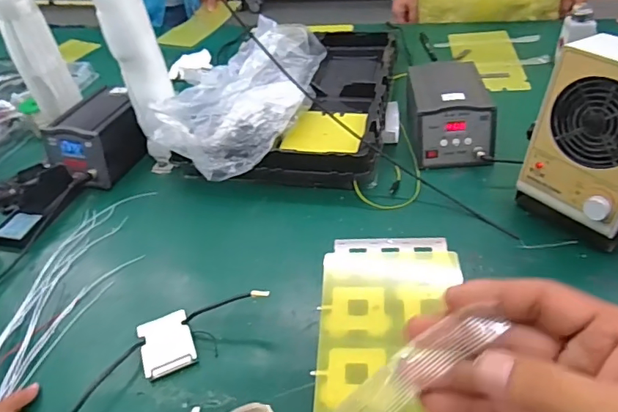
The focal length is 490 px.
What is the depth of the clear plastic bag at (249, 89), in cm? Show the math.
Endpoints: (170, 151), (312, 33)
Real size ~ 30.4 cm
Apparent size = sqrt((312 - 170)**2 + (151 - 33)**2) = 185 px
Distance from the camera = focal length * real size / apparent size = 490 * 30.4 / 185 = 80.5 cm
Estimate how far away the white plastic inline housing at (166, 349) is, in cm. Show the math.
Endpoints: (157, 318), (173, 372)
Real size ~ 7.1 cm
Apparent size = sqrt((173 - 157)**2 + (372 - 318)**2) = 56 px
Distance from the camera = focal length * real size / apparent size = 490 * 7.1 / 56 = 62.1 cm
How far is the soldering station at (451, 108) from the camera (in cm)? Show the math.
Endpoints: (451, 61), (451, 167)
Real size ~ 18.9 cm
Apparent size = 167 - 61 = 106 px
Distance from the camera = focal length * real size / apparent size = 490 * 18.9 / 106 = 87.4 cm
